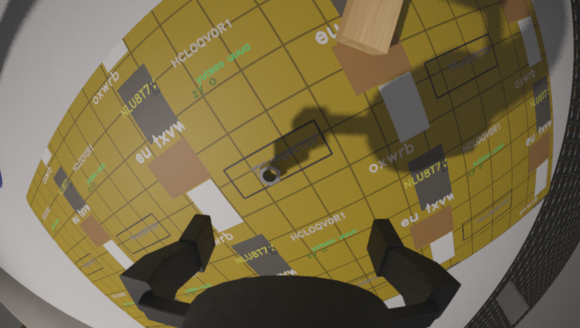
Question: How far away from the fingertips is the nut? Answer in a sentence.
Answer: The gap from the gripper tips to the nut is around 0.054 m.

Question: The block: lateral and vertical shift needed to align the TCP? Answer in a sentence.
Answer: Along its own axes, the gripper should go toward the block by 0.038 m right and 0.099 m up.

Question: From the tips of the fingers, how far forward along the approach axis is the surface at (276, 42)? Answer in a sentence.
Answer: The fingertips would come level with the surface at (276, 42) after a forward move of 0.051 m.

